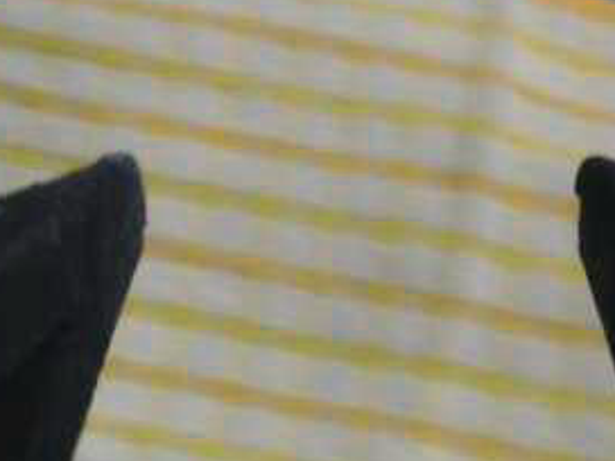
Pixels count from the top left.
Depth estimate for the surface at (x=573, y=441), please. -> 28.9 cm.
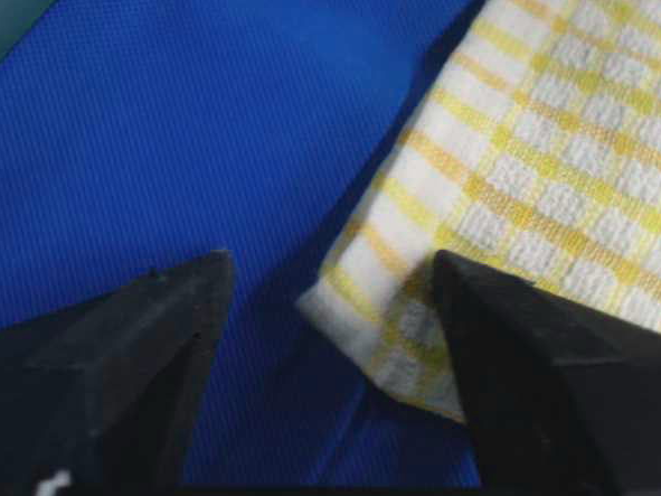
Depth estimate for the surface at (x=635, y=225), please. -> 15.2 cm.
